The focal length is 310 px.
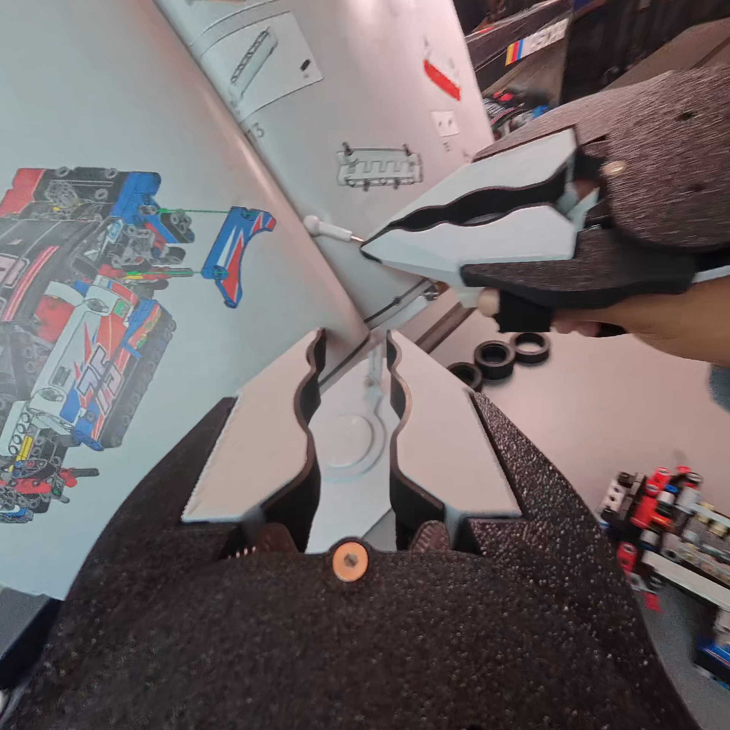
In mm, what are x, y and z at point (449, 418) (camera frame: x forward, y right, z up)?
(86, 24, -15)

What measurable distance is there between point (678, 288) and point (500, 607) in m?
0.112

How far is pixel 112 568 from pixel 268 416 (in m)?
0.043

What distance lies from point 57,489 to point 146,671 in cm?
14.8

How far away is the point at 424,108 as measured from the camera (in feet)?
0.673

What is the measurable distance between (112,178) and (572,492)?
0.192 meters

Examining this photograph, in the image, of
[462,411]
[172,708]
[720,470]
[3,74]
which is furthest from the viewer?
[720,470]

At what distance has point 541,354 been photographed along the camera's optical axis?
1.090 ft

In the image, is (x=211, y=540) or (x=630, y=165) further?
(x=630, y=165)

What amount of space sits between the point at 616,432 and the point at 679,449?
0.134 feet

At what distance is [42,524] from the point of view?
5.56 inches

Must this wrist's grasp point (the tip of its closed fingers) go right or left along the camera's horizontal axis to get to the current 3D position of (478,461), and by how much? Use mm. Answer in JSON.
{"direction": "right", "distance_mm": 28}

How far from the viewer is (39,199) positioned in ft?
0.398

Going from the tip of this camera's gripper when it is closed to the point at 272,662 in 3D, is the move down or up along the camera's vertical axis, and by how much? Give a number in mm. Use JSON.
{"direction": "down", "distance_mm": 54}

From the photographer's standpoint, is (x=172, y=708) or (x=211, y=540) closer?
(x=172, y=708)

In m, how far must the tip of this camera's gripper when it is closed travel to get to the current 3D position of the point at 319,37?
0.163

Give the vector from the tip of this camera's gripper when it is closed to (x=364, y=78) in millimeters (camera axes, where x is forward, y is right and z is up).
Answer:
(25, 0, 152)

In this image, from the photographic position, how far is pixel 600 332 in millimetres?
176

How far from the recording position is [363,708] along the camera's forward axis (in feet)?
0.124

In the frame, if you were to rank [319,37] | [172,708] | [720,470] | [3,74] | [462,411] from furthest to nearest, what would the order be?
[720,470]
[319,37]
[3,74]
[462,411]
[172,708]

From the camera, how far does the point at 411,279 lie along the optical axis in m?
0.195

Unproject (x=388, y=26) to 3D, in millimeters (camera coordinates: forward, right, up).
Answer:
(189, 15, 209)

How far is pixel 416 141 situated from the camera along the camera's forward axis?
0.649 ft

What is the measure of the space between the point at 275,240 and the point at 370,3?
16.4cm

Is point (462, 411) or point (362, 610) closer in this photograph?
point (362, 610)

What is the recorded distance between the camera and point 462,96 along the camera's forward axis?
0.240 meters

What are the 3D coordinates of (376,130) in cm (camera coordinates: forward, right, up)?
(18.2, 0.7, 14.0)
